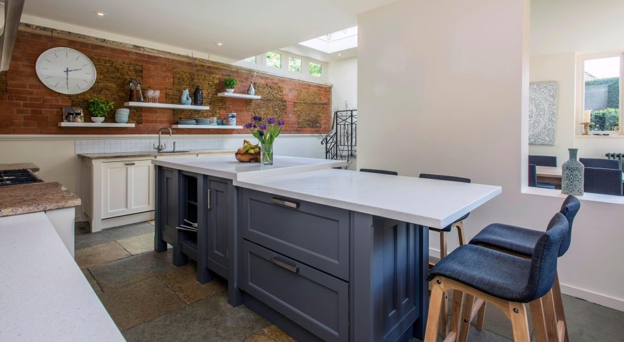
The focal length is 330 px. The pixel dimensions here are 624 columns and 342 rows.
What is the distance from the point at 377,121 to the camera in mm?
3701

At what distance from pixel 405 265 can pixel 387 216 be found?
59cm

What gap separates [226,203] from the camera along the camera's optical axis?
2.39m

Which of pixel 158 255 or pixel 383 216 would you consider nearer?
pixel 383 216

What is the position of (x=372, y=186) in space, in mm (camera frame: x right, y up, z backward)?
(369, -94, -2006)

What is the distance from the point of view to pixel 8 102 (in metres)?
3.97

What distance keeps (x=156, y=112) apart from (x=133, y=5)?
186cm

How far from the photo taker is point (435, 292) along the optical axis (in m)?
1.38

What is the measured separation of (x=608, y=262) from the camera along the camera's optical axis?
2355mm

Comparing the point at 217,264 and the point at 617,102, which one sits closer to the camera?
the point at 217,264

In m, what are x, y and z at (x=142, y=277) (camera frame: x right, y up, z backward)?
(-1.45, -0.92, -2.81)

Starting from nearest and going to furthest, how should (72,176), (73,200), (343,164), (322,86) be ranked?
(73,200) < (343,164) < (72,176) < (322,86)

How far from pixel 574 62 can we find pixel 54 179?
24.2ft

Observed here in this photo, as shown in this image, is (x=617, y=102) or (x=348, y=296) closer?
(x=348, y=296)

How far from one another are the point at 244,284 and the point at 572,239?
97.3 inches

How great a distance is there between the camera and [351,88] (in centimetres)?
807

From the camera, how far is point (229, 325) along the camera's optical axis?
6.95 ft

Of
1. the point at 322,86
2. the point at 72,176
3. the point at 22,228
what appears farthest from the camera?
the point at 322,86

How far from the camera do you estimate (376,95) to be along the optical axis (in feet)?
12.1

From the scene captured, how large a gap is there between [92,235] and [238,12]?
323 cm

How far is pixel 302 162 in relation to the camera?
115 inches

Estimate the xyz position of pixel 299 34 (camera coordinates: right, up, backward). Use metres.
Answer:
(-0.17, 1.96, -4.70)

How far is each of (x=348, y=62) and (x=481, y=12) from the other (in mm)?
5412
